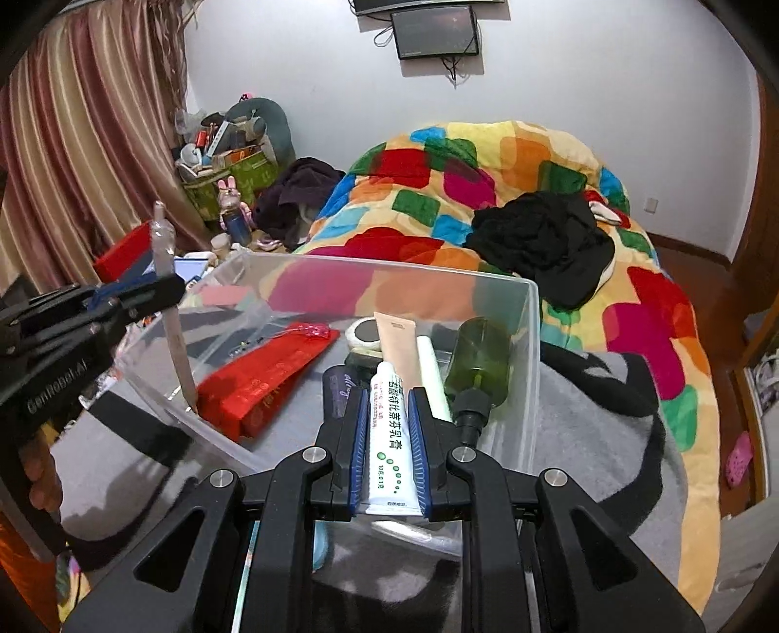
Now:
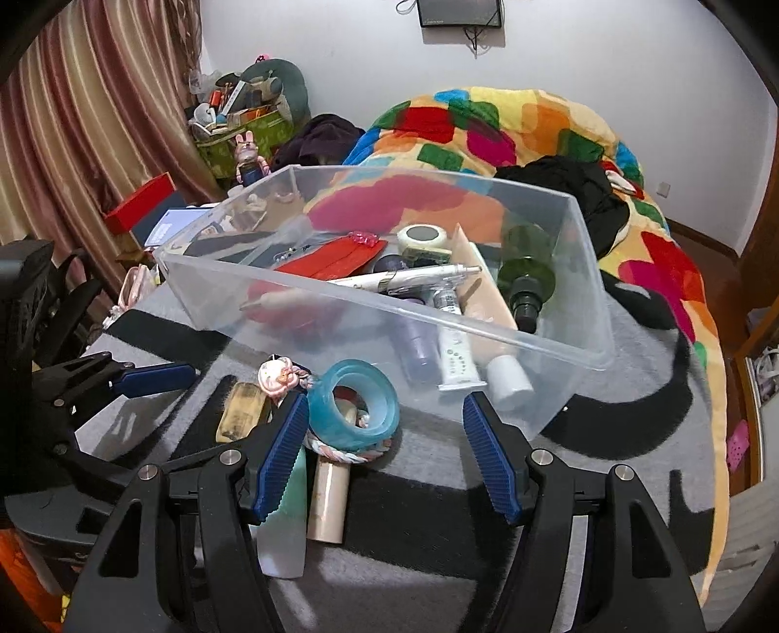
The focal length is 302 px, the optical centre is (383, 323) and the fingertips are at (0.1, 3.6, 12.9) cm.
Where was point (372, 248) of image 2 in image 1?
[323, 339]
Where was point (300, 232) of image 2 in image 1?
[260, 317]
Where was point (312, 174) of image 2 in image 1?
[266, 260]
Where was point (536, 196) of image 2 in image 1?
[493, 285]
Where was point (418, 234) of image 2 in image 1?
[364, 333]
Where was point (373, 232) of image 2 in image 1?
[326, 321]
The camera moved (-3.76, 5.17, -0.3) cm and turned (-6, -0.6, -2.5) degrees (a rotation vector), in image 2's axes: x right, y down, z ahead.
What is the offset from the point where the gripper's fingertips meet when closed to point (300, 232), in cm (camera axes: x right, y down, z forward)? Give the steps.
Match in image 1: (260, 317)
Lens distortion: too large to triangulate
Depth ≈ 28.9 cm
Right of the camera ≈ -8.4 cm
Down from the camera ≈ -9.2 cm
From the fingertips = (right, down, depth) - fingertips = (-8.4, -9.2, 28.9) - (0.1, 3.6, 12.9) = (-8.5, -12.8, 16.0) cm
If I closed now, would that point be between the fingertips? no
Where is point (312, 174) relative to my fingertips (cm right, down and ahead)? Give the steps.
Match in image 1: (266, 260)
Lens distortion: too large to triangulate
Depth ≈ 25.0 cm
Right of the camera ≈ -6.5 cm
Down from the camera ≈ -13.8 cm
From the fingertips = (right, down, depth) - fingertips = (-6.5, -13.8, 25.0) - (0.1, 3.6, 12.9) = (-6.6, -17.4, 12.1) cm
If I closed now, would that point be between the fingertips? no
